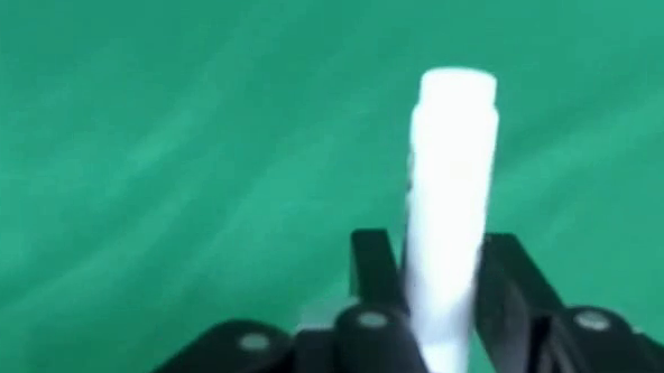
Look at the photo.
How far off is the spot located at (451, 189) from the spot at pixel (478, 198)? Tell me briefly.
Approximately 0.6 cm.

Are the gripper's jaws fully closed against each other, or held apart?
Held apart, around an object

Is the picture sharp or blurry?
Blurry

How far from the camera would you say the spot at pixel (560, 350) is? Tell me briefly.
Close to 12.5 cm.

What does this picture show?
A black gripper with a white cylindrical object between its fingers, in front of a green surface.

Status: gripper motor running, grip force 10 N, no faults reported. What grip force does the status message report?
10 N

